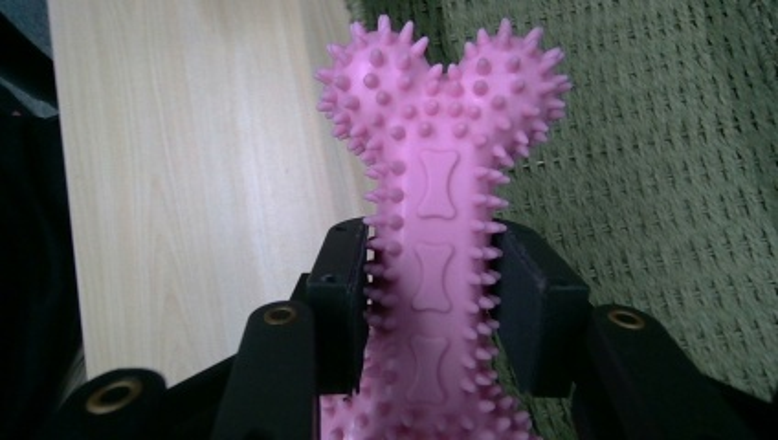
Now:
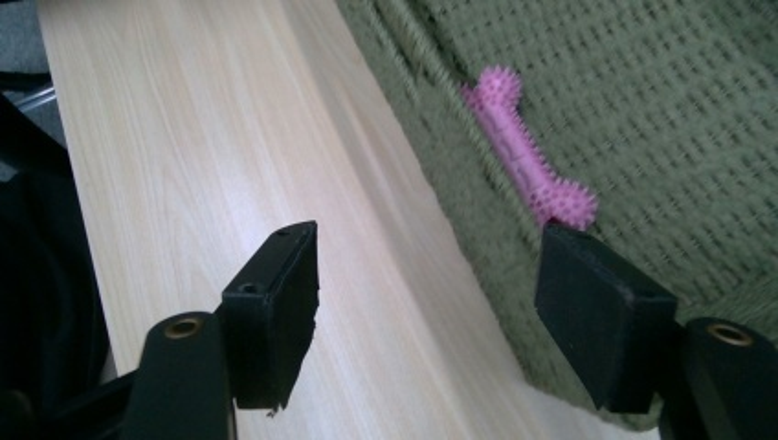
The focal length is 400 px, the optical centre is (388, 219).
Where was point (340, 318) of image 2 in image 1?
hidden
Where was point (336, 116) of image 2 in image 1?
[334, 164]
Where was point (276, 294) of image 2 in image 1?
on the gripper
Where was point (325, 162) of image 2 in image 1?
[313, 213]
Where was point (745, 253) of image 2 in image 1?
hidden
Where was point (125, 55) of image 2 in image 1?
[130, 37]
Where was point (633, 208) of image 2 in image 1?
hidden
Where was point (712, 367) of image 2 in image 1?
on the gripper
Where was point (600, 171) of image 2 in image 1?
hidden
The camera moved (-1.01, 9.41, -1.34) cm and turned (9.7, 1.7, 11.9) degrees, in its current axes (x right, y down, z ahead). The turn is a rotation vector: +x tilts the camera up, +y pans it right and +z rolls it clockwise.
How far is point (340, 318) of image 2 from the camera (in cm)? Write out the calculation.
Match in image 1: hidden, so can't triangulate
Estimated depth ≈ 25.4 cm
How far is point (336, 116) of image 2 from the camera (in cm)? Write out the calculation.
Match in image 1: (334, 164)
Lens distortion: small
With the camera's turn undone = (334, 164) rotated by (-9.7, -1.7, -11.9) degrees = (319, 245)
Shift in y = 245 - 116 = 129 px
Pixels from centre = 245 - 219 = 26 px
Depth = (focal length × move down - pixels from centre × move ahead) / shift = (400 × 9.41 - 26 × (-1.34)) / 129 = (3764 - (-34.84)) / 129 = 3798.84 / 129 = 29.4 cm
